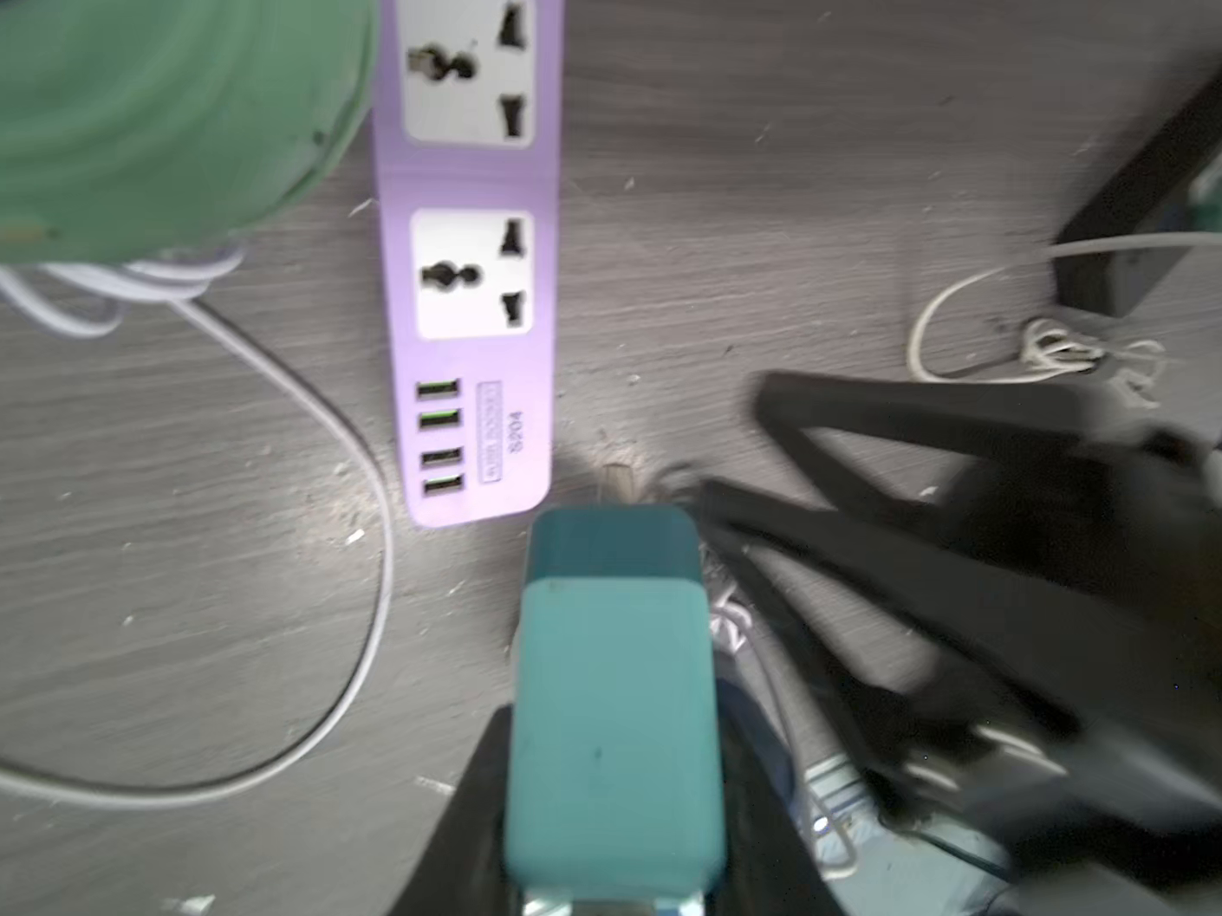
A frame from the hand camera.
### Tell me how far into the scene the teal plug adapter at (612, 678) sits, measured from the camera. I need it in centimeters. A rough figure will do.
approx. 7 cm

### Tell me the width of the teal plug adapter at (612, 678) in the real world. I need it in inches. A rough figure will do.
approx. 1 in

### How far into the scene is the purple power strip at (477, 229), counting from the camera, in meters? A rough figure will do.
approx. 0.16 m

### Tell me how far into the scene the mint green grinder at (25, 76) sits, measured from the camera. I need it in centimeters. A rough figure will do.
approx. 6 cm

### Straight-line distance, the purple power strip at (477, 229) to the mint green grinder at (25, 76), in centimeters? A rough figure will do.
approx. 11 cm

